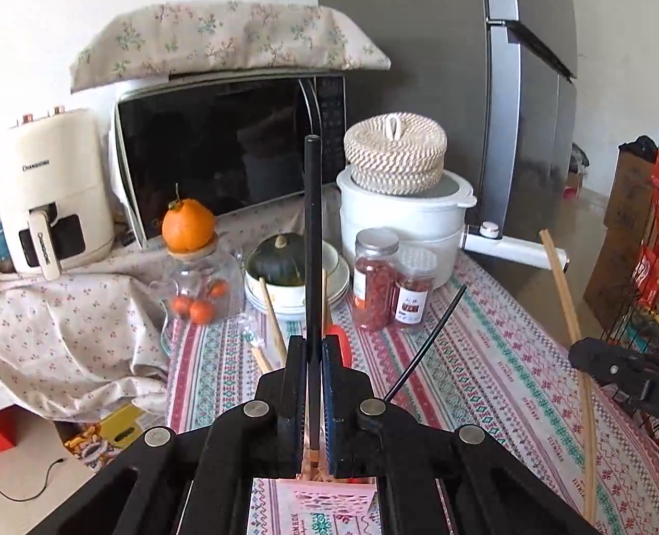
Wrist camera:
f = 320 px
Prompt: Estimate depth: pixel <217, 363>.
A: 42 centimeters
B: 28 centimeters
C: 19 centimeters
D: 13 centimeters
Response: A

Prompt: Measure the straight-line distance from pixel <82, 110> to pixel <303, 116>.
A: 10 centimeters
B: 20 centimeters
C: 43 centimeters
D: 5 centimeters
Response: C

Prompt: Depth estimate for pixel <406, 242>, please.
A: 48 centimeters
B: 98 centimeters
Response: A

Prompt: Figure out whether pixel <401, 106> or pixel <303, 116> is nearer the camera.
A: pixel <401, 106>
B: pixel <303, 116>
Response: B

